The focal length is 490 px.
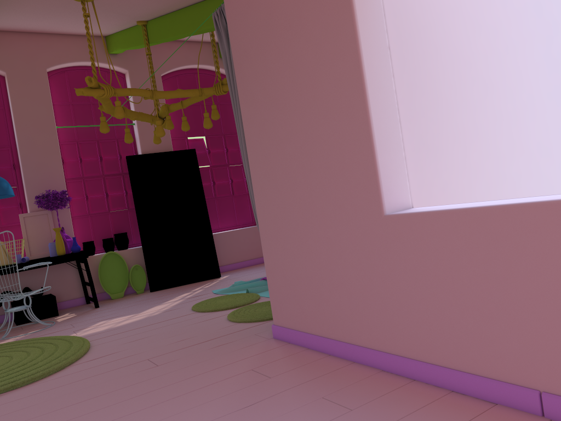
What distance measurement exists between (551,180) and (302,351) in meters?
2.37

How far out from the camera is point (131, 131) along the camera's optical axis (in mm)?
8140

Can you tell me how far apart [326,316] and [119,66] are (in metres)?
6.25

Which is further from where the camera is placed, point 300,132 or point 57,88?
point 57,88

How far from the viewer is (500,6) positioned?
3593mm

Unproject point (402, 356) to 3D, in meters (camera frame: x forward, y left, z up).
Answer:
(2.77, -0.69, -0.80)

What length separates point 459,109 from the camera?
128 inches

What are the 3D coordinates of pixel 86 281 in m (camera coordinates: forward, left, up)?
(7.42, 2.97, -1.00)

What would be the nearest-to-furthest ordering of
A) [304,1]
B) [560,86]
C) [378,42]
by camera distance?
[378,42], [304,1], [560,86]

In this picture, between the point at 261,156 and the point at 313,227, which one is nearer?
the point at 313,227

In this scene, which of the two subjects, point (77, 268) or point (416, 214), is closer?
point (416, 214)

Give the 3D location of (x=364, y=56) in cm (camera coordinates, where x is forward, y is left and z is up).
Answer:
(272, -47, 89)

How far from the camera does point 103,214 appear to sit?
782cm

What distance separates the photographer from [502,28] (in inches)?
141

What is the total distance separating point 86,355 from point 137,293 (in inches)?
129

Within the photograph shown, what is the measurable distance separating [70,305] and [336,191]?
5663 mm

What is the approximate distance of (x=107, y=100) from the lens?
5.06 m

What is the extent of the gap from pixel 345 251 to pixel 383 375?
2.49 feet

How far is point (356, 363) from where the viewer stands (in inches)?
122

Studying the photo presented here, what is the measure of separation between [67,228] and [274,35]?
528cm

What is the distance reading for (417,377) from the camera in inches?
105

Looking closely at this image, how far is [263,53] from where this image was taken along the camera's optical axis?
11.5 ft

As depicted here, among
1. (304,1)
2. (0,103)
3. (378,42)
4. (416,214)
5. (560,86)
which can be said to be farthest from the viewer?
(0,103)
